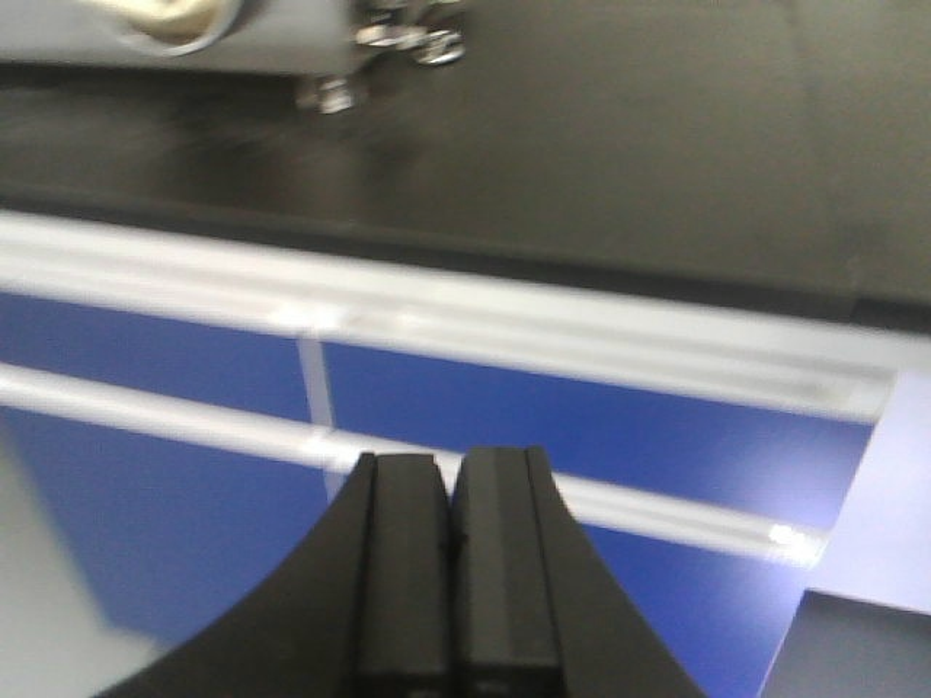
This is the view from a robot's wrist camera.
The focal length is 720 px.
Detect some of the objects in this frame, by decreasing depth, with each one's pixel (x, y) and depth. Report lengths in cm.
blue cabinet: [165, 535]; 79.9 cm
blue cabinet: [725, 618]; 61.2 cm
blue cabinet: [242, 370]; 60.2 cm
blue cabinet: [783, 466]; 50.0 cm

